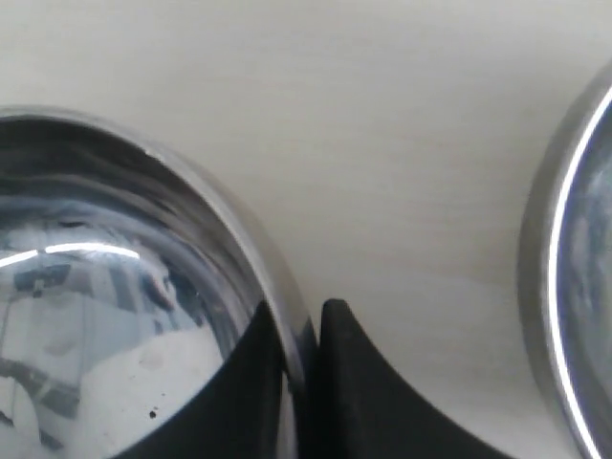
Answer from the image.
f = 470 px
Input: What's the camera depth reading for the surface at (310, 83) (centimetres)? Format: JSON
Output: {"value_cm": 16.4}
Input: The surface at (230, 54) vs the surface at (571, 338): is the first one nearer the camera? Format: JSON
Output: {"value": false}
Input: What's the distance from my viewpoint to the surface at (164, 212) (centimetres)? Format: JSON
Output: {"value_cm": 14.7}
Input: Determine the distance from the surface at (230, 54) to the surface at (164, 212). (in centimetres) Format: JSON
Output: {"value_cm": 6.3}
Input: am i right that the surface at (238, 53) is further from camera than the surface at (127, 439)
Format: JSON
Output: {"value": true}
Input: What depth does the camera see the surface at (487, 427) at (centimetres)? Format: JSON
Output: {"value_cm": 14.6}
